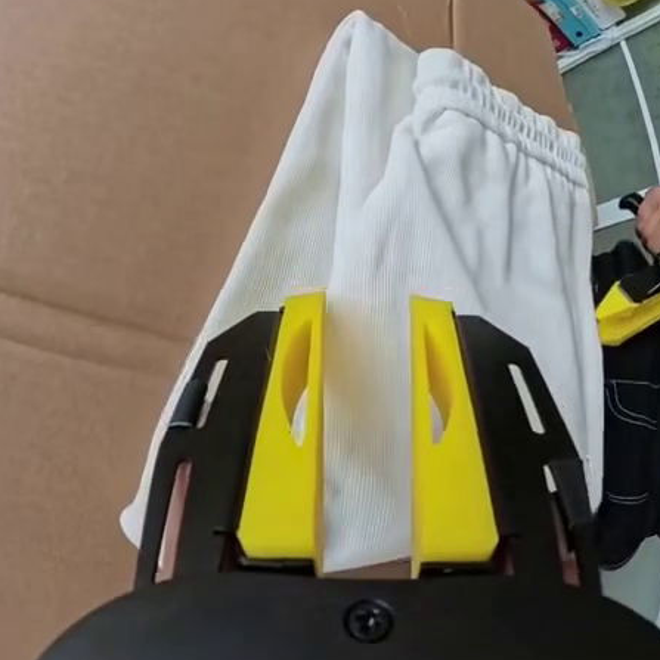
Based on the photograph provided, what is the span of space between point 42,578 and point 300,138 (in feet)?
1.15

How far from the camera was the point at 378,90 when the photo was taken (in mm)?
321

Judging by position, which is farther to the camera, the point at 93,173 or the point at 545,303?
the point at 545,303

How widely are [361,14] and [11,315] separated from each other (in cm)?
38.2

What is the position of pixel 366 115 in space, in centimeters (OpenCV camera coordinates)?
(2.9, -17.7, 31.3)

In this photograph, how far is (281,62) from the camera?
0.31m

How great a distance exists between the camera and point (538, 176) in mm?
355

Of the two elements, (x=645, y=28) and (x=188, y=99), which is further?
(x=645, y=28)

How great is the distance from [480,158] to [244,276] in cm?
22.7

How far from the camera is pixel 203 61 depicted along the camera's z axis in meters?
0.28

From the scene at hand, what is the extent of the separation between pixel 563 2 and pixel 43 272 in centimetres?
270.6

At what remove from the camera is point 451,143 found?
0.31 metres

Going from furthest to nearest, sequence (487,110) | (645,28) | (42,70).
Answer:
(645,28) → (487,110) → (42,70)

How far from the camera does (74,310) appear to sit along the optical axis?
8.80 inches

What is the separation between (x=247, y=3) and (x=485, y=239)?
304 millimetres

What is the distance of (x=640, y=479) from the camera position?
49.8 cm

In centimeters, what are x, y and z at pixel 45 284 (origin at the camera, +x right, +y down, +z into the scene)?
(-17.1, -2.5, 21.5)

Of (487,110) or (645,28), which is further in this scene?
(645,28)

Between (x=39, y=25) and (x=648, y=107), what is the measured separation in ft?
8.03

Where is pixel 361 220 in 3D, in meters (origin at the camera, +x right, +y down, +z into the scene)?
(0.022, -0.079, 0.291)

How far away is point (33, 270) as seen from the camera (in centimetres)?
21.2

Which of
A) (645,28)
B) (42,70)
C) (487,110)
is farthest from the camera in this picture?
(645,28)

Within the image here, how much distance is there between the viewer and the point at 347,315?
269mm
